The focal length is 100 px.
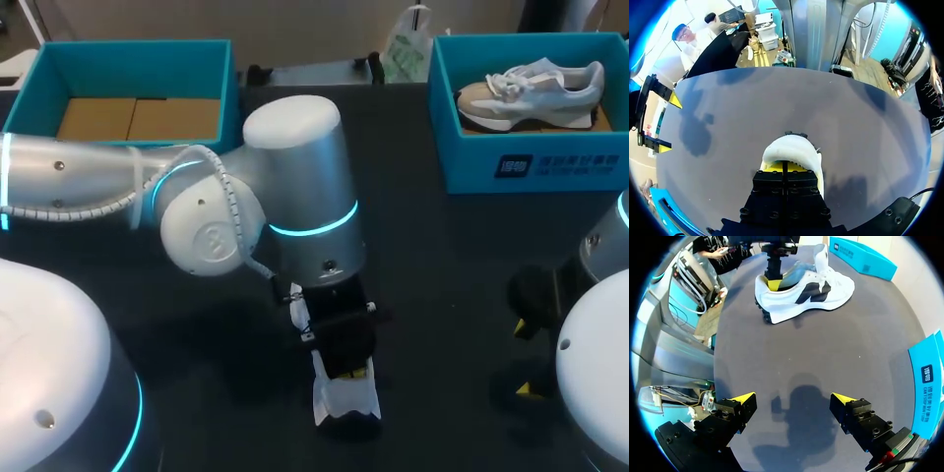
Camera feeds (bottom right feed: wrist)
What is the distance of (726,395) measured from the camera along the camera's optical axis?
22.4 cm

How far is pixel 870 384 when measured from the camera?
19.1cm

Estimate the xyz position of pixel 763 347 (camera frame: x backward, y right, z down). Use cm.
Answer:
(-24.5, -7.3, -2.4)

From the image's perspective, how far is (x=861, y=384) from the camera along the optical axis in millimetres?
195

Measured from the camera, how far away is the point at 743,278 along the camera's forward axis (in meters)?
0.36

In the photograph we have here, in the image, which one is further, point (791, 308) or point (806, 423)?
point (791, 308)

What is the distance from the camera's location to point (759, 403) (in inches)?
8.35

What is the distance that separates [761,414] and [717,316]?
6.338ft

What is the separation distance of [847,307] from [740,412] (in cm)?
33.1

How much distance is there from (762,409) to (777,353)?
0.438ft

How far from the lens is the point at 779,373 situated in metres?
0.22

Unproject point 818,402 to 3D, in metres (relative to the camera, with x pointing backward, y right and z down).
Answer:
(-0.199, 0.053, 0.096)

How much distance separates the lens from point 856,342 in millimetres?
221

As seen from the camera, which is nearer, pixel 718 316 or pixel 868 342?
pixel 868 342

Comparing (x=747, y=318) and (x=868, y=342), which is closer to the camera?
(x=868, y=342)

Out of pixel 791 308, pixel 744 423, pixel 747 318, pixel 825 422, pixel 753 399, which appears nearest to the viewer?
pixel 744 423

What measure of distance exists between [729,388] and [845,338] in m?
0.32

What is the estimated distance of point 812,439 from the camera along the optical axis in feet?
0.58

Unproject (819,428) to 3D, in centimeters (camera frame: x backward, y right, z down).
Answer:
(-18.2, 5.6, 15.8)

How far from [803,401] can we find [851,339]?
0.596ft

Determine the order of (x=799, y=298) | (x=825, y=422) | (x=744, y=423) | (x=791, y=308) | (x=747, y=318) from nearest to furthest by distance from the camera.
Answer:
(x=744, y=423) < (x=825, y=422) < (x=799, y=298) < (x=791, y=308) < (x=747, y=318)

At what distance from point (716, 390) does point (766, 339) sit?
21.0 centimetres

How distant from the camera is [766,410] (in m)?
0.21
